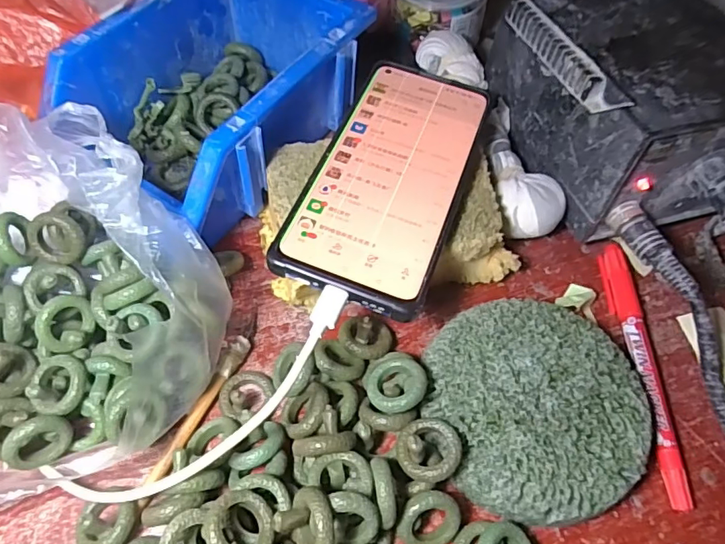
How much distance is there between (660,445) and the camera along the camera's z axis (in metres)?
0.253

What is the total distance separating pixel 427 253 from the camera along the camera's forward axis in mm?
247

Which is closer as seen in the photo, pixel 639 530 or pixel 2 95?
pixel 639 530

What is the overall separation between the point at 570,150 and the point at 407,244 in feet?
0.379

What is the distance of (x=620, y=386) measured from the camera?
25.1 centimetres

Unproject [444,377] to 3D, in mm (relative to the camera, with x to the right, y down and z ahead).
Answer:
(38, 50, 247)

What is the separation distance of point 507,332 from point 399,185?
0.091 m

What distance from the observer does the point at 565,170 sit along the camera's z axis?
30.1 cm

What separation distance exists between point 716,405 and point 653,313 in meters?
0.055

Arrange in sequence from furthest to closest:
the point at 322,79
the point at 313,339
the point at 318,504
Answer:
the point at 322,79
the point at 313,339
the point at 318,504

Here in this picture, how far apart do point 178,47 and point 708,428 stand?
1.211ft

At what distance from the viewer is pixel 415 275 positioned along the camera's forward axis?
239 millimetres

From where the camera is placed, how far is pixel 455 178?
27.2 cm

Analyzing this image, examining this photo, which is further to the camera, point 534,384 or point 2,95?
point 2,95

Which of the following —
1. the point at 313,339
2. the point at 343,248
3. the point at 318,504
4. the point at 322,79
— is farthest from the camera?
the point at 322,79

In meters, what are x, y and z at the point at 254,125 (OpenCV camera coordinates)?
(-0.054, -0.072, 0.253)

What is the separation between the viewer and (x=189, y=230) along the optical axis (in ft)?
0.823

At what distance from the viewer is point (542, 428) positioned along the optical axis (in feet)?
0.770

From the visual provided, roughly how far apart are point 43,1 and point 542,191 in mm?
298

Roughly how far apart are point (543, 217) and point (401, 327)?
100mm

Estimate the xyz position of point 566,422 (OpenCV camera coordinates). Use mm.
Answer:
(90, 67, 237)

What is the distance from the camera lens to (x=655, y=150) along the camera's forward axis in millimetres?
256

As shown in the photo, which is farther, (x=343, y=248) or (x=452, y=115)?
(x=452, y=115)
